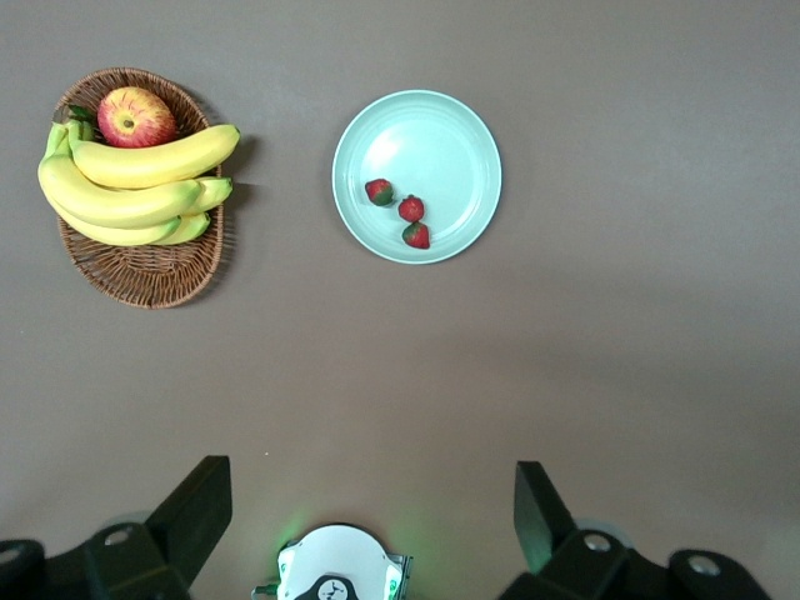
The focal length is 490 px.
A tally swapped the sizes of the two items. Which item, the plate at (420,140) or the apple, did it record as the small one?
the plate
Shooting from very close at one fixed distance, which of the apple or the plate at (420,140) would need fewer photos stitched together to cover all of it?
the apple
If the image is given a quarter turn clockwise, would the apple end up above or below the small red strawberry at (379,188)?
above
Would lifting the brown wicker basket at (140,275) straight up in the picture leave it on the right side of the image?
no
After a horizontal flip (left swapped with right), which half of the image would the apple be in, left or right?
right
